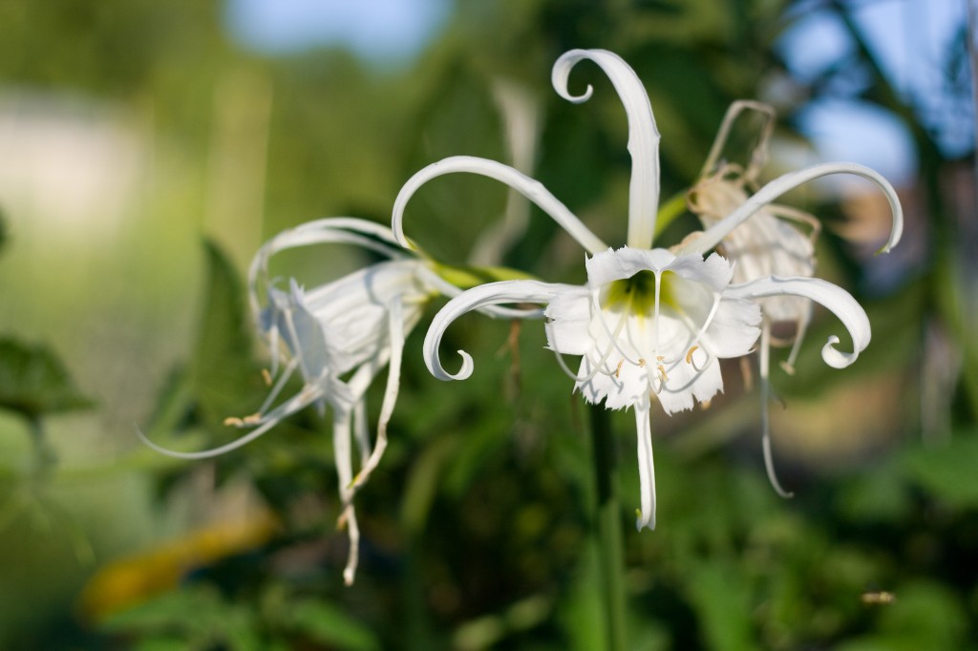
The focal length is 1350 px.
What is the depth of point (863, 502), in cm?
50.5
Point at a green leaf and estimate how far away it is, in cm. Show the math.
Position in the image: (223, 348)
Opposite edges: (215, 244), (221, 429)
Size in the image = sqrt((221 - 215)^2 + (429 - 244)^2) = 185 px
Real size: about 5.5 cm
Depth = focal length * real size / size in the image = 1350 * 5.5 / 185 = 40.1 cm
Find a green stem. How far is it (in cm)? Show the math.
Position in the image: (608, 528)
Opposite edges: (597, 405), (618, 649)
Size in the image = sqrt((618 - 597)^2 + (649 - 405)^2) = 245 px
Real size: about 5.8 cm
Depth = focal length * real size / size in the image = 1350 * 5.8 / 245 = 32.0 cm
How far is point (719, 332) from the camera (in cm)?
29.8
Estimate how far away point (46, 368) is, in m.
0.411
